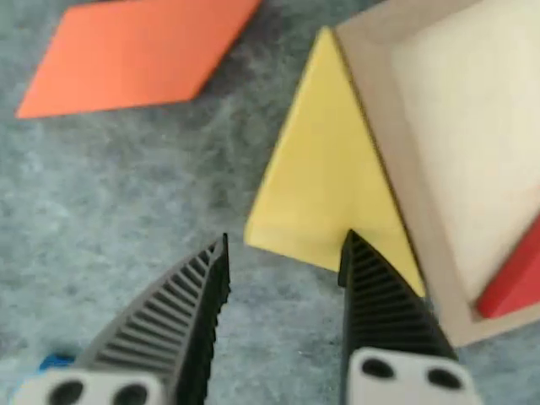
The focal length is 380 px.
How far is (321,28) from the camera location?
9.4 cm

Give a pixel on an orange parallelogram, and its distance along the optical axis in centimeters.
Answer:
[136, 51], 8.8 centimeters

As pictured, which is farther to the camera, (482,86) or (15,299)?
(15,299)

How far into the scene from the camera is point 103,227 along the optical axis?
12.4 cm

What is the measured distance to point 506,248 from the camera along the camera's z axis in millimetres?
122

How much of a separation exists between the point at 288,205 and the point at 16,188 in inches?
3.25

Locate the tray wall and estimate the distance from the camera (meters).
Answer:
[400,170], 0.106 meters

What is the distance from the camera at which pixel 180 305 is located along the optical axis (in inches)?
3.55

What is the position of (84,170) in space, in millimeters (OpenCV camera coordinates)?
(-52, -8, 114)

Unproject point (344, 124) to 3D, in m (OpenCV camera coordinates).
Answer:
(0.022, -0.019, 0.101)

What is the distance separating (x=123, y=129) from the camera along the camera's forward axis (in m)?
0.108

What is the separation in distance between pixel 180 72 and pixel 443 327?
116 millimetres

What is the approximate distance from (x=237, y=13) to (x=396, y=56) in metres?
0.040

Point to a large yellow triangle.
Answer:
[332, 197]

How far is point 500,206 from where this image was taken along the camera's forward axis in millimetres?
114

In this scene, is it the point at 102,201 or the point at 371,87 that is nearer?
the point at 371,87

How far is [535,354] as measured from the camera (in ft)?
0.502

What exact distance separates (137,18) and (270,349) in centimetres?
12.0

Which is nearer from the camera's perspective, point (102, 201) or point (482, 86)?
point (482, 86)

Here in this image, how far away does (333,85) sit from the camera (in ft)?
0.315
